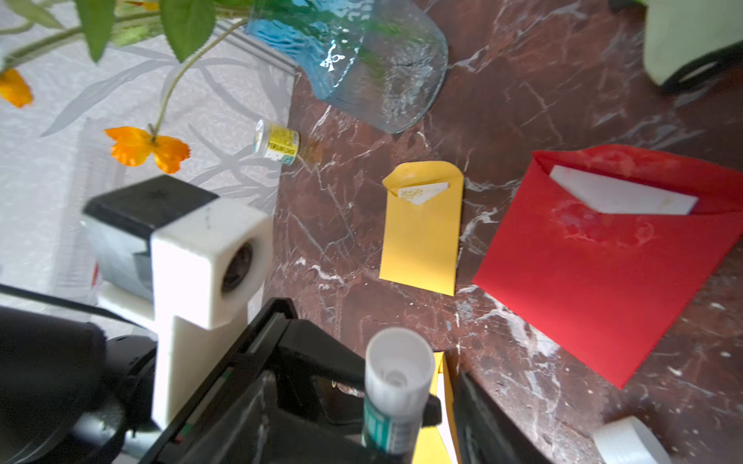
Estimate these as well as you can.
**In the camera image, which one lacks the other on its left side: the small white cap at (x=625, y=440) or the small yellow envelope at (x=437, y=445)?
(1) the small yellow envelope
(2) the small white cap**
1

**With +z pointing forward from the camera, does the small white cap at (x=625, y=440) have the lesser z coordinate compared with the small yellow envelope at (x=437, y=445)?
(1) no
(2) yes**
2

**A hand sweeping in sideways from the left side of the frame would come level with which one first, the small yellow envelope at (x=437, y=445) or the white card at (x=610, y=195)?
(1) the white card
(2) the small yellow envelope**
2

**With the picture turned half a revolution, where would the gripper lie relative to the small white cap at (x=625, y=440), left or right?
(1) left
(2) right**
2

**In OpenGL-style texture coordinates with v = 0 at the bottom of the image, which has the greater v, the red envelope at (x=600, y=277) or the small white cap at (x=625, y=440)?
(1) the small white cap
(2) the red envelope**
2

